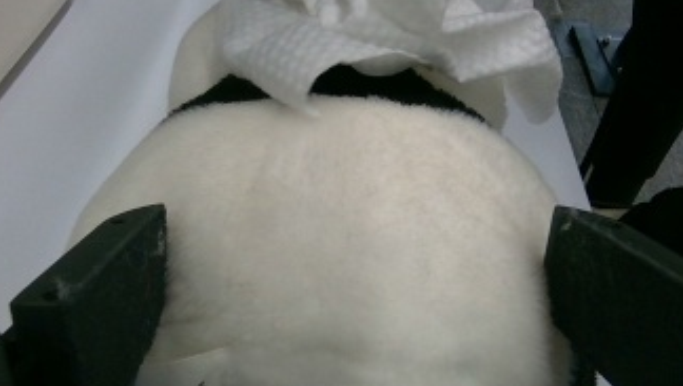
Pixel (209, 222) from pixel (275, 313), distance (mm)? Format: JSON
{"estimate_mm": 24}
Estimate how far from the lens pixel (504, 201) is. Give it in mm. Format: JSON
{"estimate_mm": 103}
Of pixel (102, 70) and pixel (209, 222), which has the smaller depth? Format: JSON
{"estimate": "pixel (209, 222)"}
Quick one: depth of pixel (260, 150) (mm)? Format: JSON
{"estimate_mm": 102}
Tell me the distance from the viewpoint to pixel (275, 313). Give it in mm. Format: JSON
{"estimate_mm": 85}
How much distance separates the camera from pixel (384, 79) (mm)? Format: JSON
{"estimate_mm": 129}
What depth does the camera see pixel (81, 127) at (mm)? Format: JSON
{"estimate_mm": 268}
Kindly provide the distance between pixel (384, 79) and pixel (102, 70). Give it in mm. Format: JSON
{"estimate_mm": 244}
